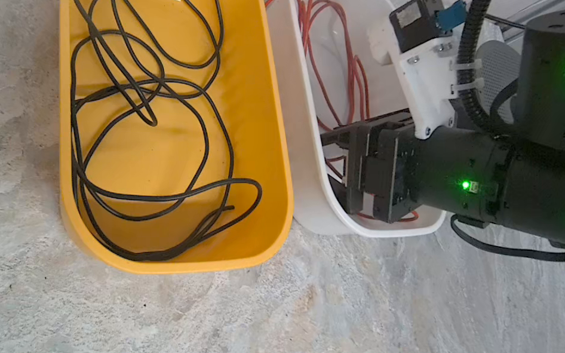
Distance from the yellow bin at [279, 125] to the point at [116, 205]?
roughly 13.3 cm

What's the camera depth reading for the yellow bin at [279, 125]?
Somewhere near 30.7 cm.

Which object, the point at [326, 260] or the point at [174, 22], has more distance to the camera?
The point at [326, 260], I'd say.

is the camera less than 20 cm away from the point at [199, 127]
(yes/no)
No.

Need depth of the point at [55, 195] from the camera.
Roughly 24.7 cm from the viewpoint.

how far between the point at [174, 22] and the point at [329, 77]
About 19.4 cm apart.

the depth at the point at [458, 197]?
It's 30.4 cm away.

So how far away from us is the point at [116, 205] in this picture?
That's 26.8 cm.

